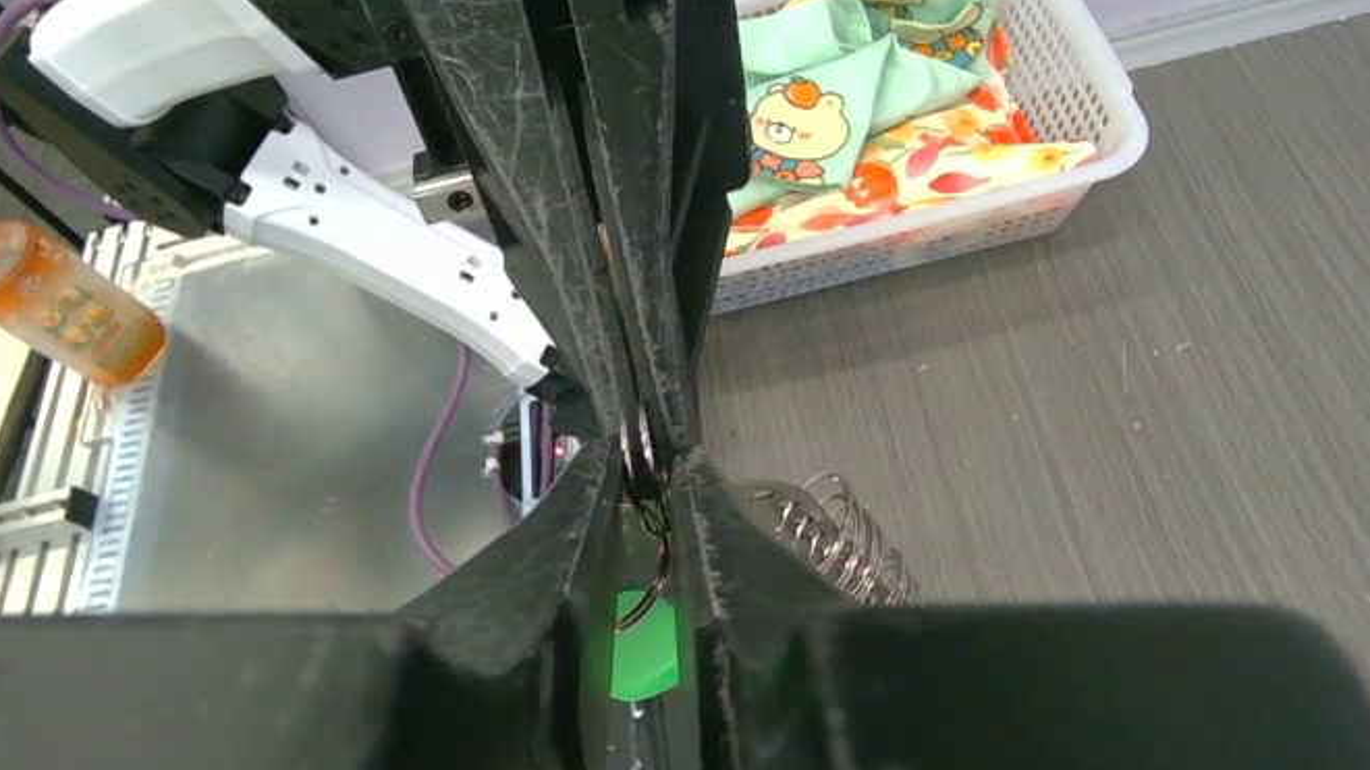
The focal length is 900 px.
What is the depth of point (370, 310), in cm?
77.0
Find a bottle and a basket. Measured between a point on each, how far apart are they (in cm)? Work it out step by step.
Bottle: at (21, 279), depth: about 67.5 cm
Basket: at (1065, 73), depth: about 62.5 cm
Difference in the image plane: about 78.1 cm
Depth difference = 67.5 - 62.5 = 5.0 cm
Total distance = sqrt(difference in the image plane^2 + depth difference^2) = sqrt(78.1^2 + 5.0^2) = 78.3 cm
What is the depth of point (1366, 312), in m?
0.570
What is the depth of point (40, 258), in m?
0.688
